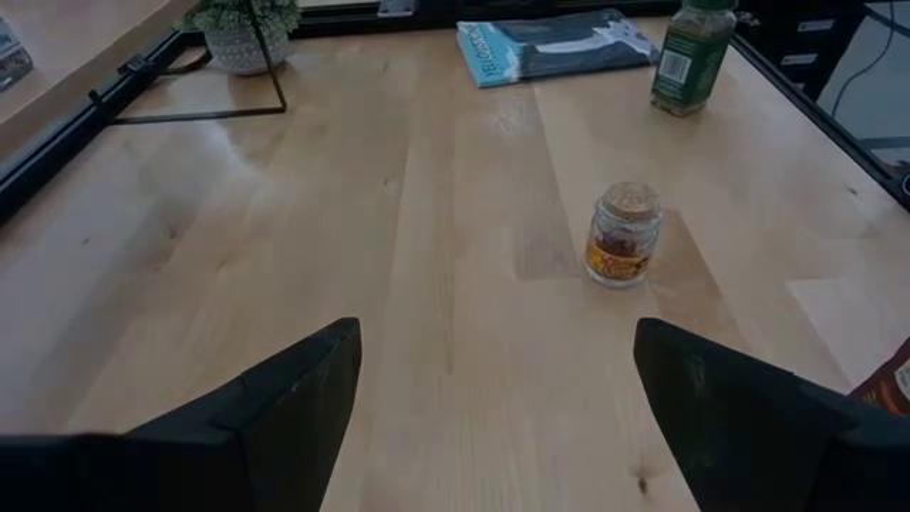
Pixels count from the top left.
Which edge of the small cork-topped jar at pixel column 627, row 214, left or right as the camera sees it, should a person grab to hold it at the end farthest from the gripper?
right
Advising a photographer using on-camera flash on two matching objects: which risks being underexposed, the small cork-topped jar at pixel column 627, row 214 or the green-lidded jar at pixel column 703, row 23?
the green-lidded jar
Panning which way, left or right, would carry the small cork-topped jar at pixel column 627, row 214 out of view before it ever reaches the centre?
left
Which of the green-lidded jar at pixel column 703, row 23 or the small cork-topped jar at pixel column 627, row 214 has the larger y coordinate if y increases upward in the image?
the green-lidded jar
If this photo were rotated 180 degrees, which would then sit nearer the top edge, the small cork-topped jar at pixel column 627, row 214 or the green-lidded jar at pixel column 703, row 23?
the small cork-topped jar
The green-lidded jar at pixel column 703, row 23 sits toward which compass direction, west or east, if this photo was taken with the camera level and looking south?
west
